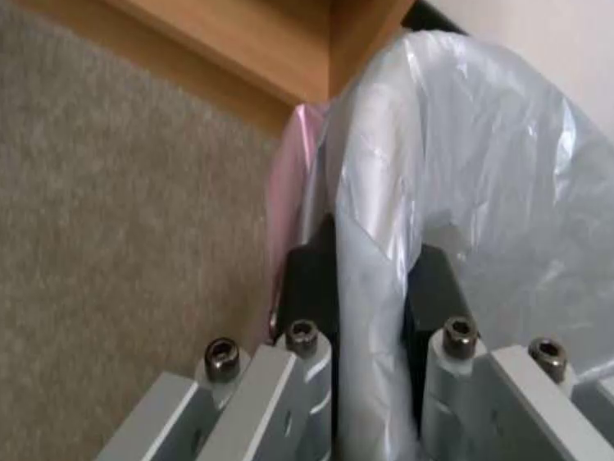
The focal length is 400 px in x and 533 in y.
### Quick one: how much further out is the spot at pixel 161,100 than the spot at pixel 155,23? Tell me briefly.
2.4 in more distance.

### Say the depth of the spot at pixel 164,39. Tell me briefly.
Approximately 16.9 in.

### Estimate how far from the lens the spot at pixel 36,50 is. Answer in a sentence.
That's 15.7 in.

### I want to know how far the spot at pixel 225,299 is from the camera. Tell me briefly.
About 16.4 in.

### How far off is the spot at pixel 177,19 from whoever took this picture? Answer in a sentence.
I'd estimate 15.6 in.

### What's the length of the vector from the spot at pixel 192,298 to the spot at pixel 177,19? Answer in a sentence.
My estimate is 8.1 in.

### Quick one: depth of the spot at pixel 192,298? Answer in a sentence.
I'd estimate 15.9 in.

